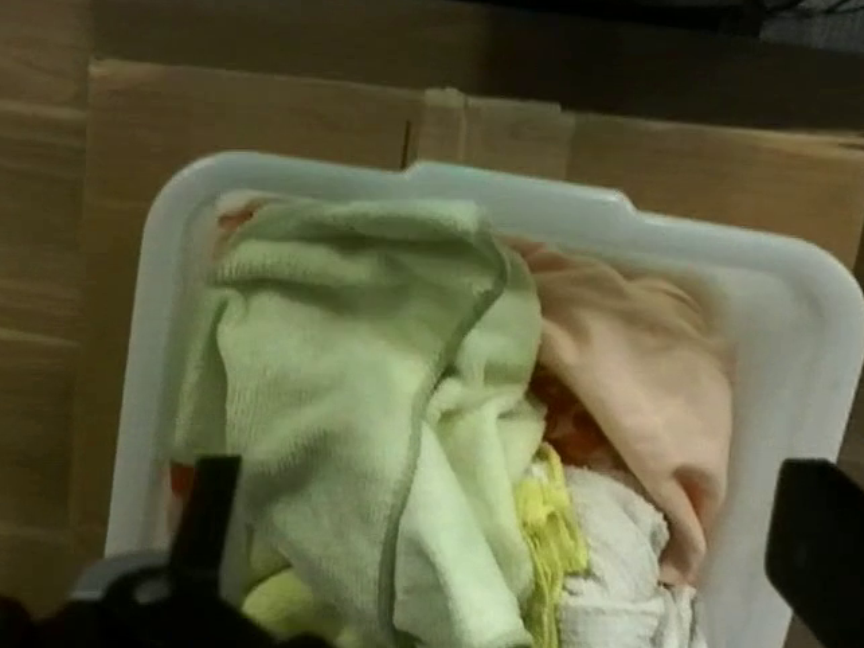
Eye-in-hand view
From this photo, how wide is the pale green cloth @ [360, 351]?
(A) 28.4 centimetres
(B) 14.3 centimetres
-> (B) 14.3 centimetres
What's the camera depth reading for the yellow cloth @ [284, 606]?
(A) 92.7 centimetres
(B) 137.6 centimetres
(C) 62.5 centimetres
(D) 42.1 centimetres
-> (D) 42.1 centimetres
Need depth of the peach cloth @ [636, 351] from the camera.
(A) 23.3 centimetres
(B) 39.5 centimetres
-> (B) 39.5 centimetres
